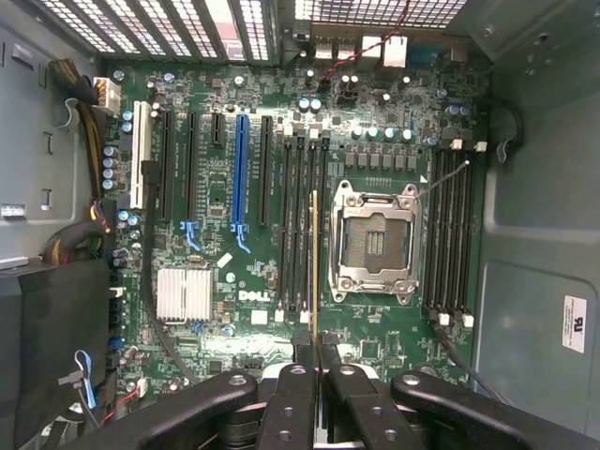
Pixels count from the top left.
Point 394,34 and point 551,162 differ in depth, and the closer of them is point 551,162.
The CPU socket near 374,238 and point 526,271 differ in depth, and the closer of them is point 526,271.
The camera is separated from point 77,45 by 10.8 inches.
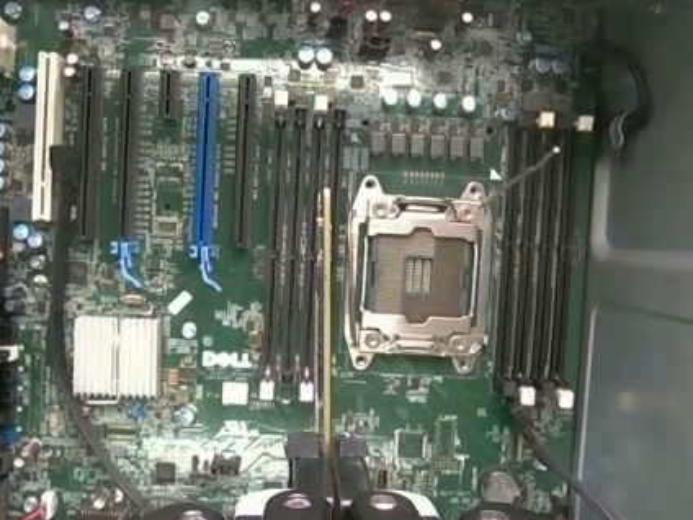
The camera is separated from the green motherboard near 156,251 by 13.3 inches.
